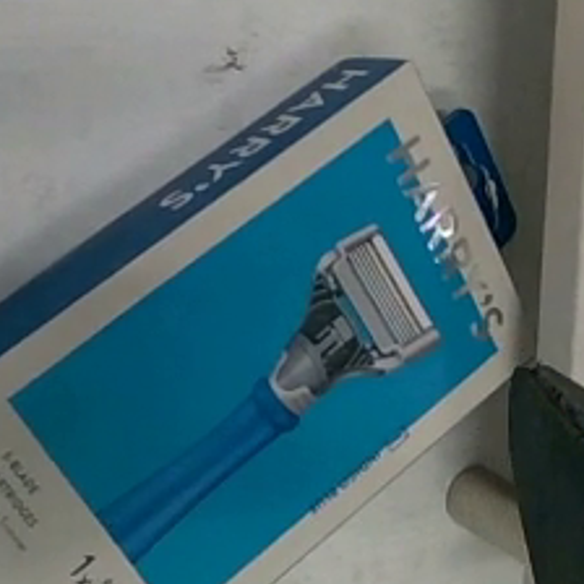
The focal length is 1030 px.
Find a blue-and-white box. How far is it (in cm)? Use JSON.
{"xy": [194, 394], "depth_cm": 28.6}
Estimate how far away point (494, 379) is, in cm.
33.5
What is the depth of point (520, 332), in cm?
33.7
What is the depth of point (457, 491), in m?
0.379
